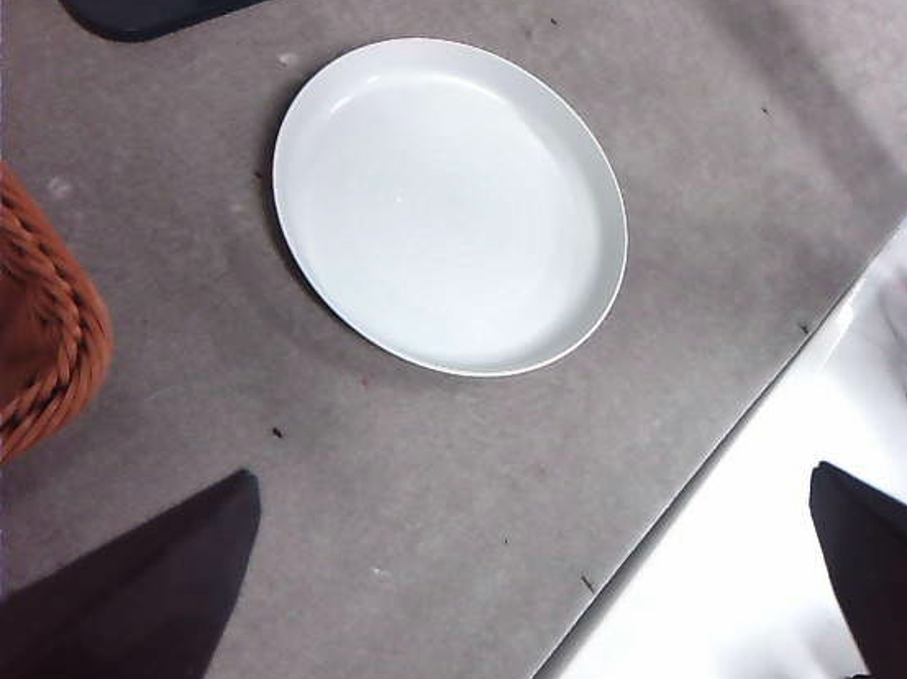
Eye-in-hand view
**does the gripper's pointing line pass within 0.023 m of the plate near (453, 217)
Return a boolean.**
false

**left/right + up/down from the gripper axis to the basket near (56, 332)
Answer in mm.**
It's 157 mm left and 21 mm down.

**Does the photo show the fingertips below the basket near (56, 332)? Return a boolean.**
True.

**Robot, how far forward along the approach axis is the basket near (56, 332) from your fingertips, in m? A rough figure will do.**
Around 0.12 m forward.

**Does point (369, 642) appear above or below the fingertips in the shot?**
In the shot, point (369, 642) is below the fingertips.

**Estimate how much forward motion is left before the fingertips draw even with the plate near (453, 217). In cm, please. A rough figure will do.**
27 cm.

